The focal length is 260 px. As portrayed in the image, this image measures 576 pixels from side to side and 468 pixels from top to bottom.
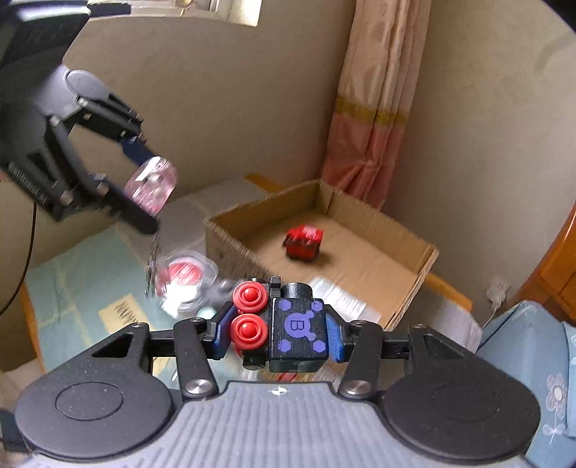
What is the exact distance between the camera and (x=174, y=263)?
1.059ft

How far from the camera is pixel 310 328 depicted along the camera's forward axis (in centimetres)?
11.9

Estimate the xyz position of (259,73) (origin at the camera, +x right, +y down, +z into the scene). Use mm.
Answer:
(-45, -410, 537)

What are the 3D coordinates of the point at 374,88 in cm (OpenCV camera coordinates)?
(27.0, -44.5, 62.3)

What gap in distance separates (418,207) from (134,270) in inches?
41.38

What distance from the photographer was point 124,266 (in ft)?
1.149

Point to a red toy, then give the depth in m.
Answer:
(303, 242), 0.380 m

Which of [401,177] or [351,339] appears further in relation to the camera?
[401,177]

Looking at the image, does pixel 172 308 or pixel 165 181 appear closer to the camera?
pixel 165 181

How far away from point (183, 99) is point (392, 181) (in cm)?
89.6

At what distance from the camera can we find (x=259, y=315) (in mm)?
128

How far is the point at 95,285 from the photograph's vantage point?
312 mm

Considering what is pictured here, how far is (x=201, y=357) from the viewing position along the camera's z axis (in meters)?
0.072

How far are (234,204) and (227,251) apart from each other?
206 millimetres

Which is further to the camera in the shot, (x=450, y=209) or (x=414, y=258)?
(x=450, y=209)

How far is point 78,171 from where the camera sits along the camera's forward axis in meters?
0.108

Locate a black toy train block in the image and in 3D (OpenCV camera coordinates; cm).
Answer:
(288, 327), at (0.4, 3.7, 11.9)

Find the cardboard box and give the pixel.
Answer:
(428, 259)

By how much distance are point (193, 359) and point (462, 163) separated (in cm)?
108.9

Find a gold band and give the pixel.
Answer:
(374, 107)

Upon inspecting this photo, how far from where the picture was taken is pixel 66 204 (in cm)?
10.5
